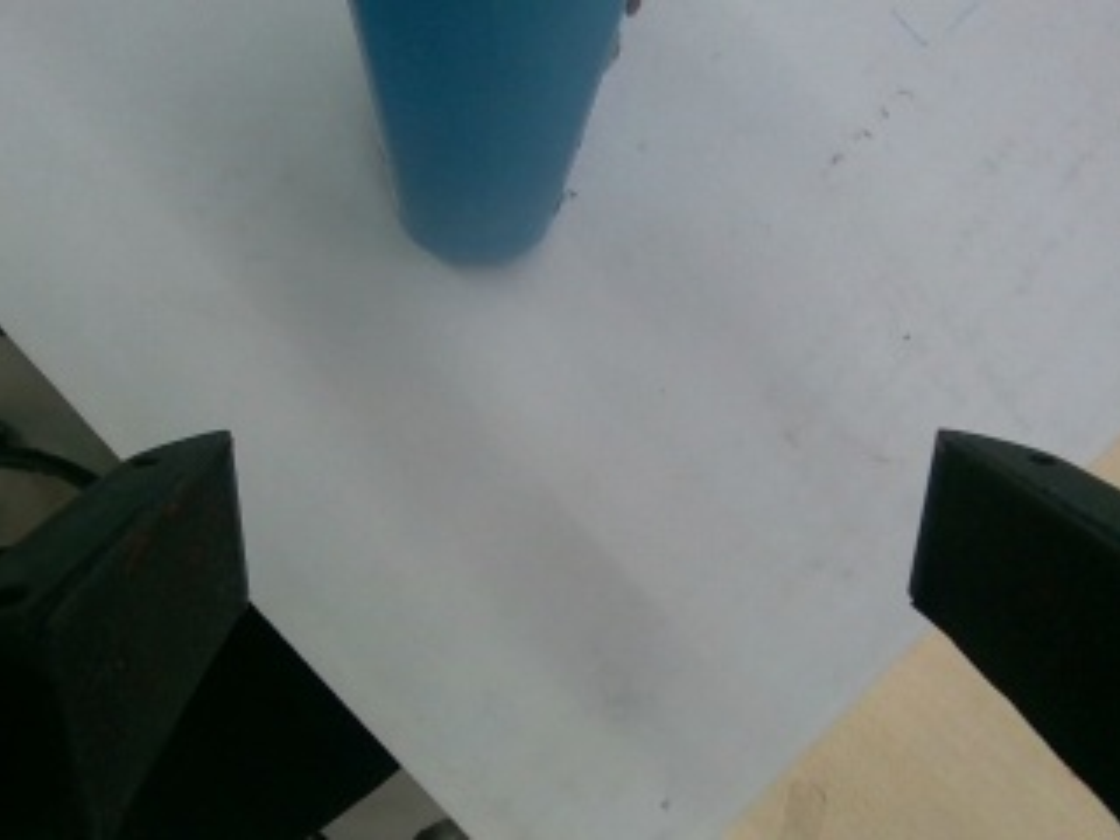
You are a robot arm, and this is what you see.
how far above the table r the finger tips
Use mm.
100
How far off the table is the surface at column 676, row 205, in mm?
0
